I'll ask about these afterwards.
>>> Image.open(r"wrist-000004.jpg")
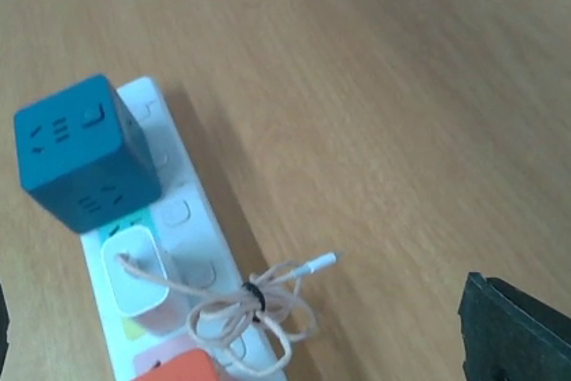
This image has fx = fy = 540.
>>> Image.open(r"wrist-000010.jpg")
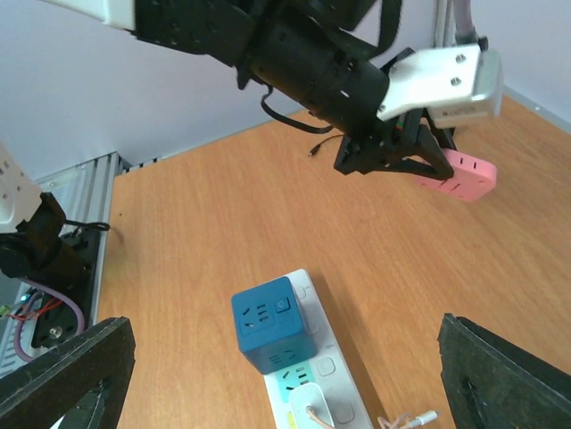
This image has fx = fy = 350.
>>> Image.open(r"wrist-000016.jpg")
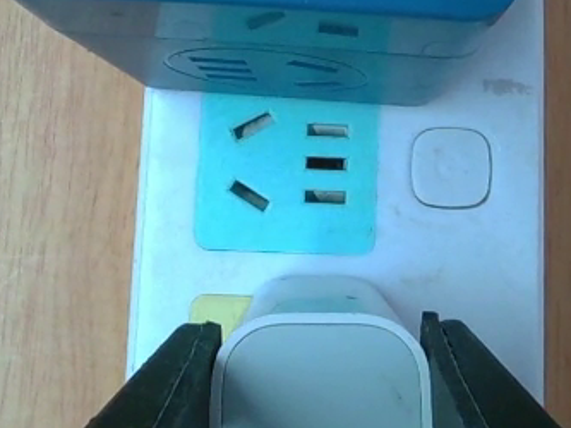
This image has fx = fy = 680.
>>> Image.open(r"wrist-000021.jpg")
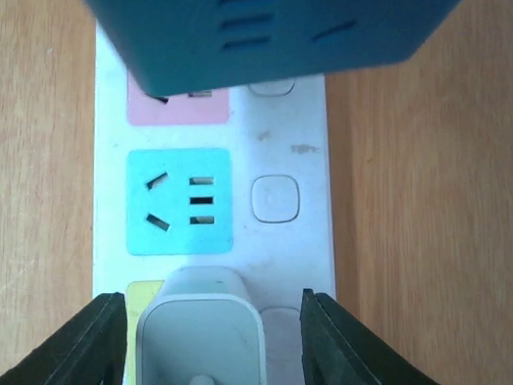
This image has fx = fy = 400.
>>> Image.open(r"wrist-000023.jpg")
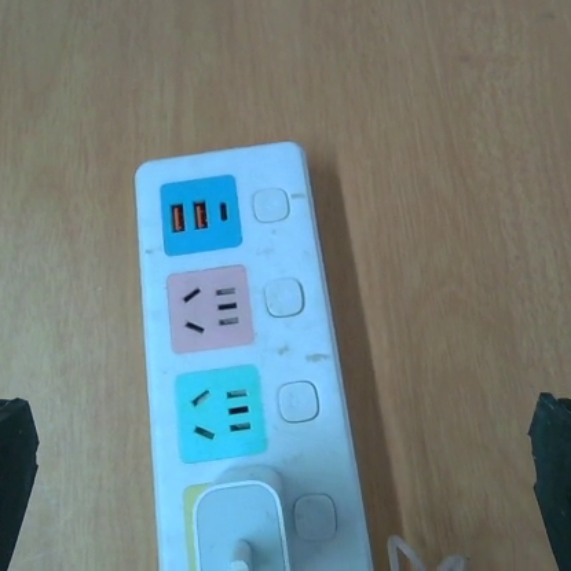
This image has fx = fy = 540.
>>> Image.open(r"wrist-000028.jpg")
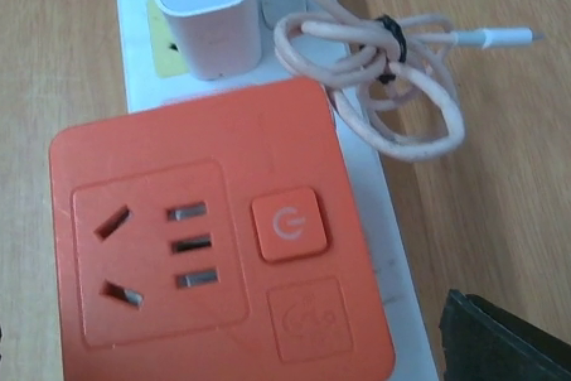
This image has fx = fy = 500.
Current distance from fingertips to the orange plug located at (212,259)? 1.4 cm
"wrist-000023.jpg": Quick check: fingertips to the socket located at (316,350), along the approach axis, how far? 10.6 cm
